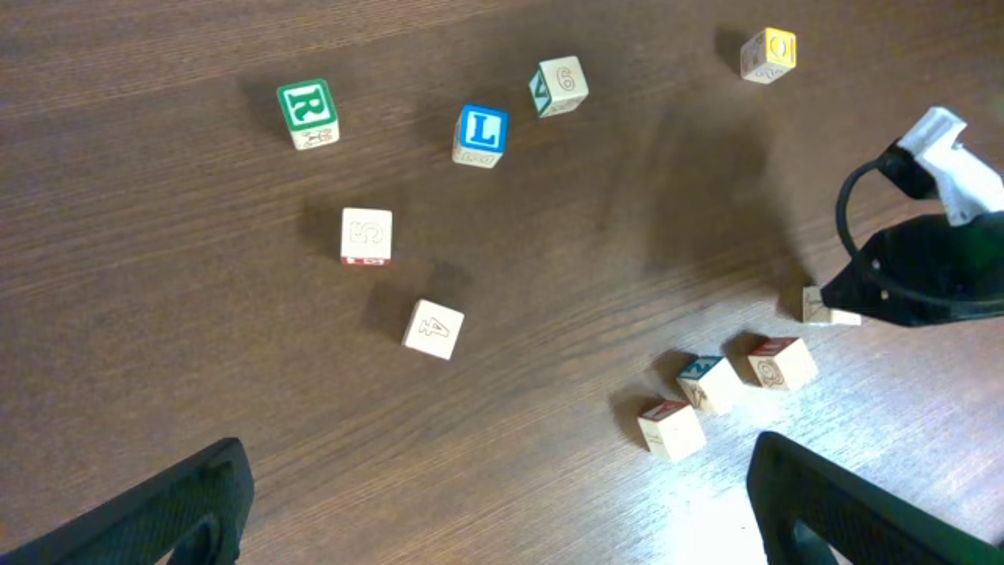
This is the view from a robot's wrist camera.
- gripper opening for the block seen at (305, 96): 3.0 cm
